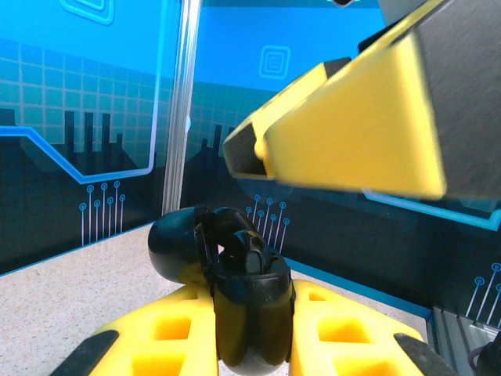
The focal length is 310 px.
From where this photo was taken, how far away is the black charging case at (248, 310)?
a) 1.0 centimetres b) 7.0 centimetres c) 1.9 centimetres d) 3.7 centimetres
b
From where this photo was taken, how far away is the spot at pixel (485, 297)?
a) 30.1 centimetres b) 14.8 centimetres c) 61.3 centimetres d) 124.5 centimetres
c
From where this photo was taken, how far away is the spot at pixel (107, 61)?
a) 30.2 centimetres b) 65.3 centimetres
b
From where this photo was taken, how far away is the spot at pixel (49, 270)?
a) 57.7 centimetres b) 12.6 centimetres c) 27.0 centimetres
a
